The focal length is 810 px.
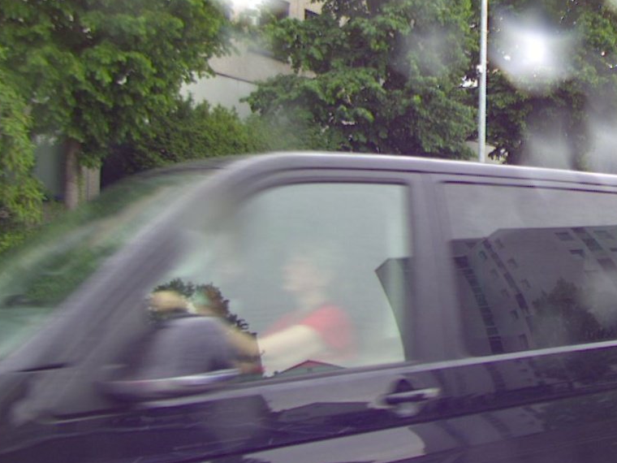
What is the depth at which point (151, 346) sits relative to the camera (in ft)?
12.3

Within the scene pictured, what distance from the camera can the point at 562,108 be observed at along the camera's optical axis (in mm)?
26070

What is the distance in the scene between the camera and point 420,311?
8.37 feet

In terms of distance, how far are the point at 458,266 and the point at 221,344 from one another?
1201 millimetres

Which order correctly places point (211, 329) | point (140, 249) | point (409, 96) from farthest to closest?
point (409, 96) → point (211, 329) → point (140, 249)

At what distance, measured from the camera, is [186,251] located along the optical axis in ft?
7.24

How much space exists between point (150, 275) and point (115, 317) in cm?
14

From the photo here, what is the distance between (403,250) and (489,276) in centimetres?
29

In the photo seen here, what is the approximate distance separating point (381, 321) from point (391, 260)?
0.25 meters

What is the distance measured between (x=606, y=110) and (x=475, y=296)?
88.0 feet

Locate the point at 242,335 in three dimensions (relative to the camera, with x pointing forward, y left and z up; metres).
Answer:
(3.32, 0.26, -0.40)

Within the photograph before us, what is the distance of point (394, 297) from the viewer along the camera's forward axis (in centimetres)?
270

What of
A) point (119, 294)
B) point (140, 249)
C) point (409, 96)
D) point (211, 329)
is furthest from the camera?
point (409, 96)

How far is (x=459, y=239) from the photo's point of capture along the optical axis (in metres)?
2.64

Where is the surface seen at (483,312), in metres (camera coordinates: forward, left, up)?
(2.66, -0.59, -0.26)

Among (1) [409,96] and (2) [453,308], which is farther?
(1) [409,96]

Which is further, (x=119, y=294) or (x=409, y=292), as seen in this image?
(x=409, y=292)

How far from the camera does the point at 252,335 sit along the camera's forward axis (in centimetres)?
315

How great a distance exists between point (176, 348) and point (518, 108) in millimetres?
23421

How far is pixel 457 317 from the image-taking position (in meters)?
2.61

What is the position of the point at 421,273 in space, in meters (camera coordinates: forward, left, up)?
(2.59, -0.37, -0.13)

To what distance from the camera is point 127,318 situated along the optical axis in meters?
2.09

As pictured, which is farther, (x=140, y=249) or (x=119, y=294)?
(x=140, y=249)
